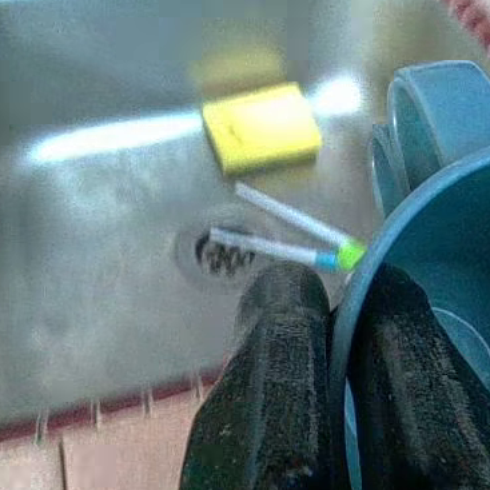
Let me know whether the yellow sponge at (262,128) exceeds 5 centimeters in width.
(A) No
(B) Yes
B
